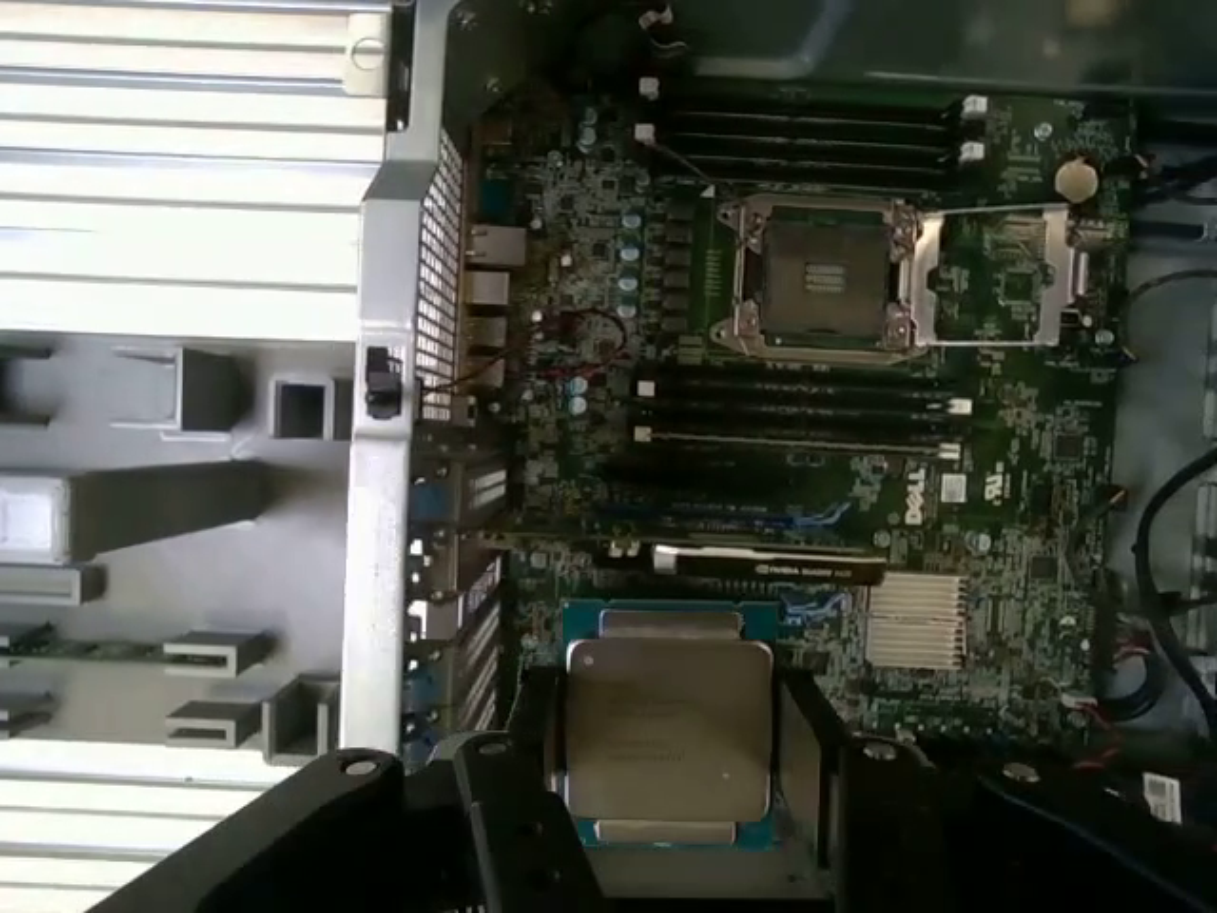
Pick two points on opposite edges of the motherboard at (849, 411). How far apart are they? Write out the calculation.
True span ≈ 30.0 cm
Opposite edges: (484, 399), (1113, 421)
Span in pixels = √((1113 - 484)² + (421 - 399)²) = 629 px
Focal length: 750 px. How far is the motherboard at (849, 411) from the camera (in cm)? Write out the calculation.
Depth = focal length · true span / span in pixels = 750 · 30.0 / 629 = 35.8 cm
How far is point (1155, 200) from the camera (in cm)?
36.7
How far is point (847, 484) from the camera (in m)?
0.36
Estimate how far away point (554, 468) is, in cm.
35.9
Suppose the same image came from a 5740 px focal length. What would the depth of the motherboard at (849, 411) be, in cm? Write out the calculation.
Depth = focal length · true span / span in pixels = 5740 · 30.0 / 629 = 273.8 cm
